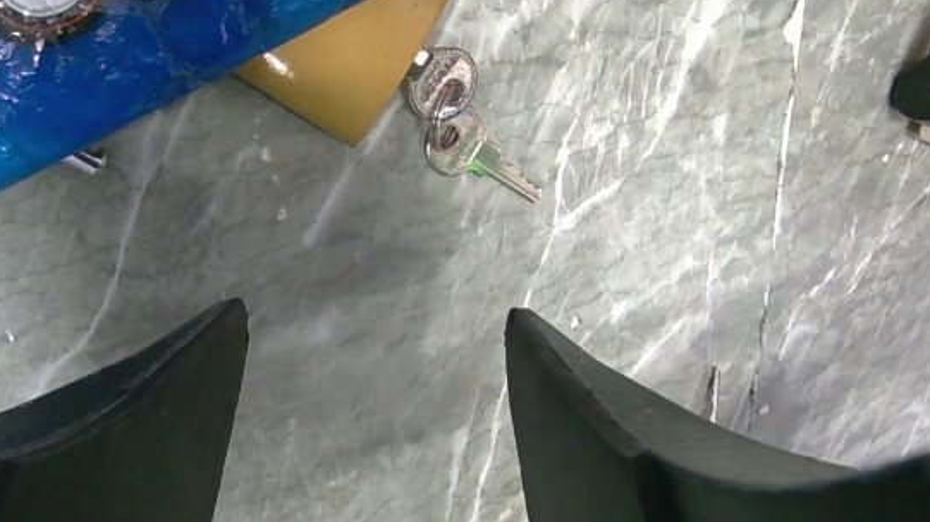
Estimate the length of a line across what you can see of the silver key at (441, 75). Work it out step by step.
Physical span ≈ 1.8 cm
Opposite edges: (441, 47), (441, 119)
Apparent span = 119 - 47 = 72 px
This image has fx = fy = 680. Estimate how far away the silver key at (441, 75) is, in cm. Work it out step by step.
Depth = focal length * physical span / apparent span = 680 * 1.8 / 72 = 17.0 cm
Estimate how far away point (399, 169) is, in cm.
18.6
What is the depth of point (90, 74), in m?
0.12
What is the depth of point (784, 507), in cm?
4.5
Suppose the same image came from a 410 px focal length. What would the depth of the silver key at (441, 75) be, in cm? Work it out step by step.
Depth = focal length * physical span / apparent span = 410 * 1.8 / 72 = 10.2 cm
